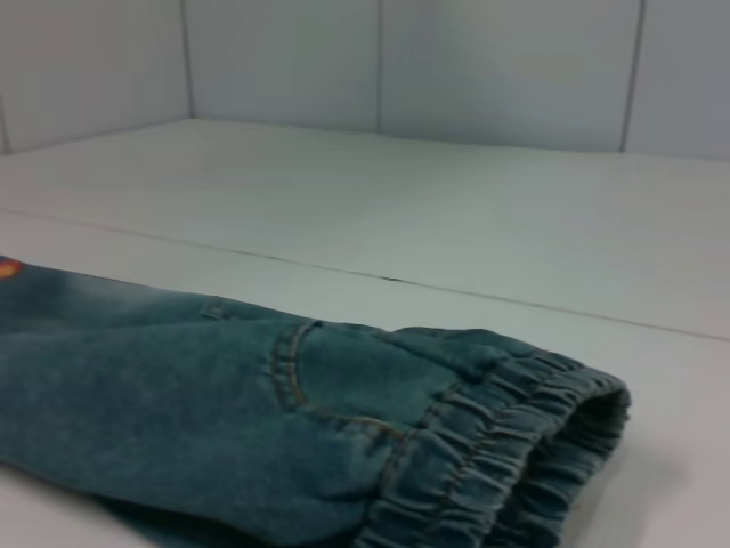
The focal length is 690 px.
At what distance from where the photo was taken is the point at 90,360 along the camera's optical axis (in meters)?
0.369

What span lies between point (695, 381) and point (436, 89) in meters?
0.733

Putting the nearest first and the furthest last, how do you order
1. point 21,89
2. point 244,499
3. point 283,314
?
point 244,499, point 283,314, point 21,89

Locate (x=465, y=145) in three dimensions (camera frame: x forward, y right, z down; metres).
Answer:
(1.055, 0.142, -0.199)

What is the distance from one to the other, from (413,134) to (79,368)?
79.7 cm

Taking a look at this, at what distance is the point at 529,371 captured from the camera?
1.110 feet

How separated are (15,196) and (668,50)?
0.823 metres

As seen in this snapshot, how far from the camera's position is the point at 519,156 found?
990 mm

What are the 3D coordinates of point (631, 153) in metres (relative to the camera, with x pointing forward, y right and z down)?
(0.980, 0.363, -0.172)

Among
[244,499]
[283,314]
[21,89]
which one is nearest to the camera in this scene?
[244,499]

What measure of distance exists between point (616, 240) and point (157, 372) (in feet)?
1.404

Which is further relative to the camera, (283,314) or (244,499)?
(283,314)

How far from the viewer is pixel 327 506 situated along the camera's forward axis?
28.9 cm

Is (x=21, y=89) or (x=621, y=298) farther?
(x=21, y=89)

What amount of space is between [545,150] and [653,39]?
0.198 m

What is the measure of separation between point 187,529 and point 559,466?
168 mm

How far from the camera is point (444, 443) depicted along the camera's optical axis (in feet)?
0.988

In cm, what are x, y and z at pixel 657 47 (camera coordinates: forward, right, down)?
(92.4, 37.7, -30.3)

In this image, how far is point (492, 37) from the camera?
99.3 cm

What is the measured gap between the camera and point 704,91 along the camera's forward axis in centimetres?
92.0

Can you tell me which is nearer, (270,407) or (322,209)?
(270,407)

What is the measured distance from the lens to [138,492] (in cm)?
31.4

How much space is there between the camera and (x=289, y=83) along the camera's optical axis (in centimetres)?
114.1
